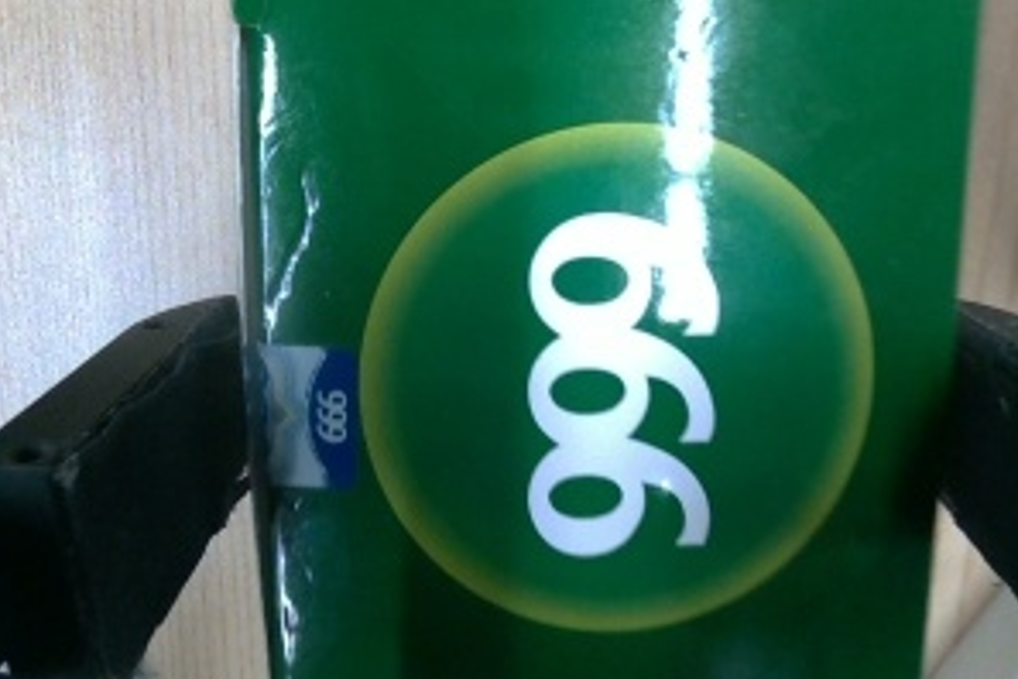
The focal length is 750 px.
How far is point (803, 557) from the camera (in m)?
0.081
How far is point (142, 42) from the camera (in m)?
0.141
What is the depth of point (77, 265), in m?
0.146
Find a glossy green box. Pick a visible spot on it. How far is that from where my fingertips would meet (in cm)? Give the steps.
Where the fingertips would meet: pixel (575, 330), depth: about 11.2 cm
Glossy green box: pixel (604, 169), depth: about 7.4 cm
Ahead = object depth - fingertip depth = 7.4 - 11.2 = -3.8 cm
Right of the fingertips: about 0.0 cm
Down from the fingertips: about -1.8 cm
Total distance = sqrt(ahead^2 + right^2 + down^2) = sqrt((-3.8)^2 + 0.0^2 + (-1.8)^2) = 4.2 cm
